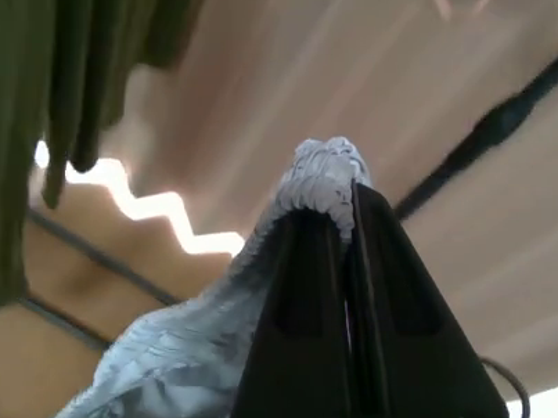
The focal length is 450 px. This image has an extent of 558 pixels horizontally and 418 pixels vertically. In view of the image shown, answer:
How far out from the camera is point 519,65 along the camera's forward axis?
69.2 cm

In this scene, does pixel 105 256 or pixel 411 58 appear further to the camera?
pixel 105 256

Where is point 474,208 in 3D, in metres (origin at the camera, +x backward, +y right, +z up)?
(-0.917, 0.412, 0.001)

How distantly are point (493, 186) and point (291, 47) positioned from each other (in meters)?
0.48

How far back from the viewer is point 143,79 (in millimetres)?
894

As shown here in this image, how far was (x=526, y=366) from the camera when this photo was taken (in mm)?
1161

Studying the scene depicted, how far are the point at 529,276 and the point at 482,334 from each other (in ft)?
0.84

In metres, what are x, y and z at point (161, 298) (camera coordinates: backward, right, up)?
(-0.981, -0.251, -0.193)

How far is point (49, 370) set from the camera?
816mm

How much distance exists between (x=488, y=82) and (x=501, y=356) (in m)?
0.81

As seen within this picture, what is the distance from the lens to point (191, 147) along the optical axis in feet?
3.23

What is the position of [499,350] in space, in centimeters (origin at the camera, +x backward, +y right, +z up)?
(-117.6, 60.2, -38.8)

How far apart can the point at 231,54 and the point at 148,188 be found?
17.14 inches

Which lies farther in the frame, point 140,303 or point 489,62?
point 140,303

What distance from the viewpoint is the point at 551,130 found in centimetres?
75.7

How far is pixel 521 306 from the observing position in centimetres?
107.3

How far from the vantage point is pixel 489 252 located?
39.19 inches

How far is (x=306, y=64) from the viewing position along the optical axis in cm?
77.8

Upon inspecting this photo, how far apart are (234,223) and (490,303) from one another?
68.0 centimetres

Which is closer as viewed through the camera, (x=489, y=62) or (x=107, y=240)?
(x=489, y=62)

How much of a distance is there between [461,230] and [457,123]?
285mm
